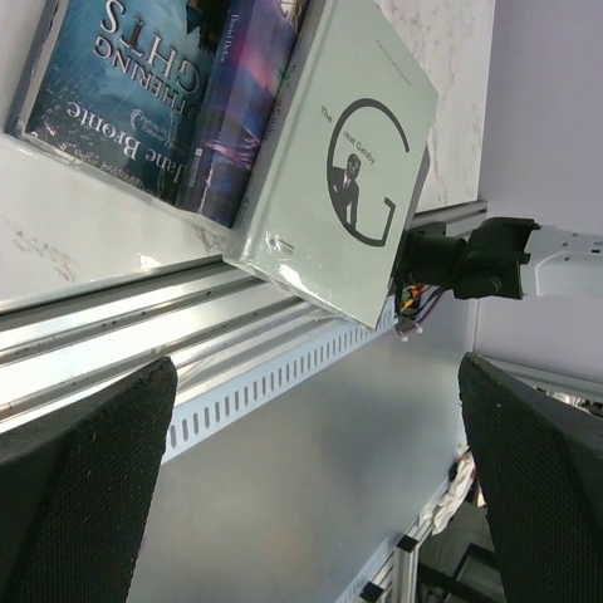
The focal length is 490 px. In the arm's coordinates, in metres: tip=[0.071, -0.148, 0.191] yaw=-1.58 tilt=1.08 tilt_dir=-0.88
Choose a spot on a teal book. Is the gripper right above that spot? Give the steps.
Teal book: at (329, 194)
Going straight down, the gripper lands at: (19, 284)
Error right in the picture ≈ 0.175 m
Error up in the picture ≈ 0.040 m
Picture right, in the arm's axes = (cos(yaw), sin(yaw)) = (cos(-1.58), sin(-1.58)) = (-0.009, -1.000)
Picture up, in the arm's axes = (-sin(yaw), cos(yaw)) = (1.000, -0.009)
Move = error right · picture right + error up · picture up = 0.175 · (-0.009, -1.000) + 0.040 · (1.000, -0.009) = (0.038, -0.175) m
Target = tip + move = (0.071, -0.148) + (0.038, -0.175) = (0.109, -0.323) m
Distance to move = √(0.038² + (-0.175)²) = 0.179 m
Lined up (within 0.02 m)? 0.179 ≥ 0.02, so no
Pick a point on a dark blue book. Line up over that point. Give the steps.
Dark blue book: at (259, 32)
Going straight down, the gripper lands at: (19, 284)
Error right in the picture ≈ 0.124 m
Error up in the picture ≈ 0.133 m
Picture right, in the arm's axes = (cos(yaw), sin(yaw)) = (cos(-1.58), sin(-1.58)) = (-0.009, -1.000)
Picture up, in the arm's axes = (-sin(yaw), cos(yaw)) = (1.000, -0.009)
Move = error right · picture right + error up · picture up = 0.124 · (-0.009, -1.000) + 0.133 · (1.000, -0.009) = (0.132, -0.125) m
Target = tip + move = (0.071, -0.148) + (0.132, -0.125) = (0.203, -0.273) m
Distance to move = √(0.132² + (-0.125)²) = 0.182 m
Already lined up (within 0.02 m)? 0.182 ≥ 0.02, so no
